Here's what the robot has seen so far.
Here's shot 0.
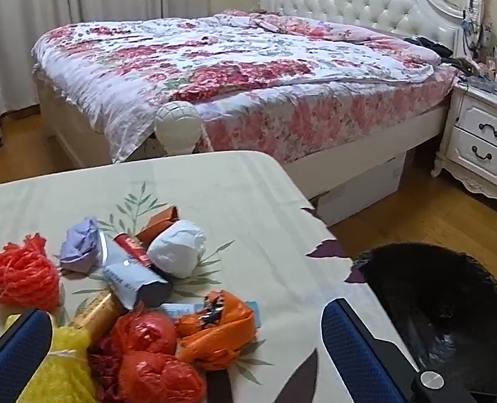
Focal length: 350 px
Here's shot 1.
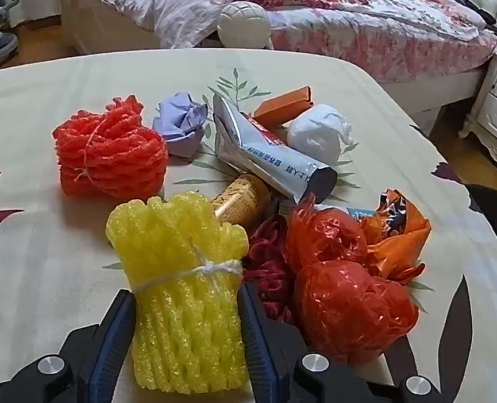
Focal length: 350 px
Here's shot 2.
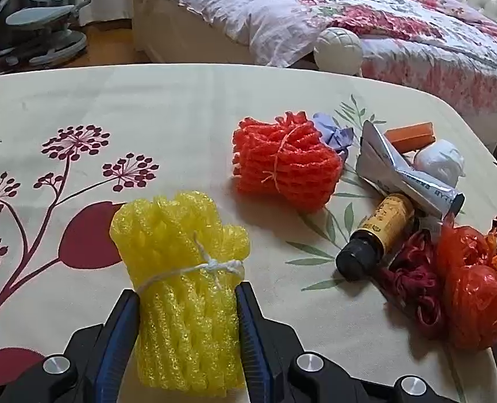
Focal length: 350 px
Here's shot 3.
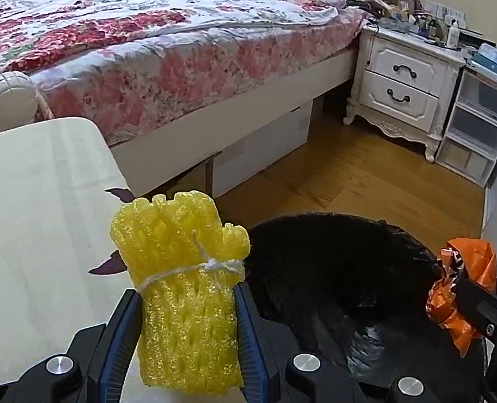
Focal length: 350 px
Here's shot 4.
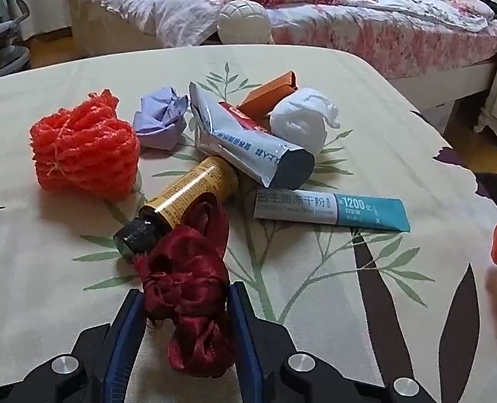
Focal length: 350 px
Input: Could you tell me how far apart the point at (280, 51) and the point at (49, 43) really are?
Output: 2585 mm
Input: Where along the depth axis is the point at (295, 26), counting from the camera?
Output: 634 mm
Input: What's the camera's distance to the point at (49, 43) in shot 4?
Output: 2188 mm
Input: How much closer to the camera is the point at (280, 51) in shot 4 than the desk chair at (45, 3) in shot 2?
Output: 1452 mm
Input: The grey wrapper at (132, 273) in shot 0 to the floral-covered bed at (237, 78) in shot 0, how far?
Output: 693 mm
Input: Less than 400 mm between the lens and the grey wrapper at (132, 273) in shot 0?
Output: Yes
